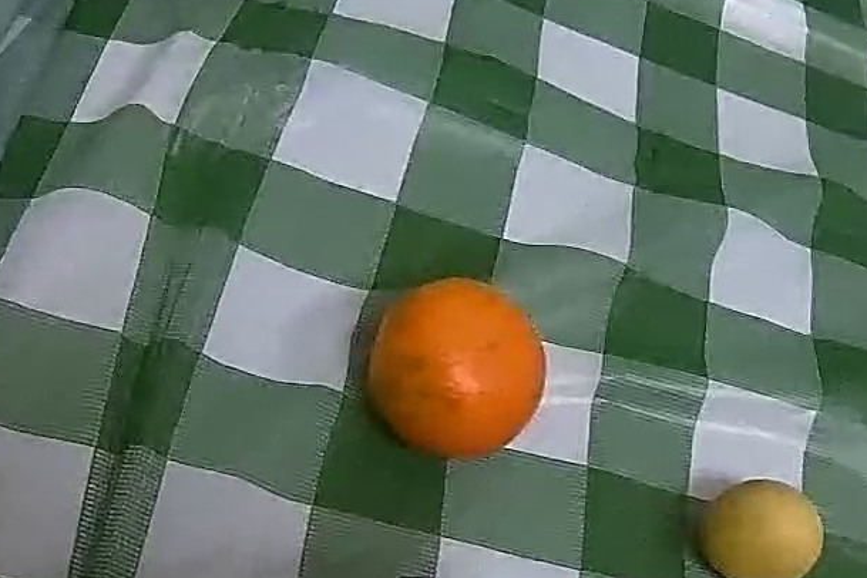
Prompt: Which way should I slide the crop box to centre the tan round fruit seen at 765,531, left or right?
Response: right

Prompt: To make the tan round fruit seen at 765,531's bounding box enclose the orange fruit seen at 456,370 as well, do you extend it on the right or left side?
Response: left

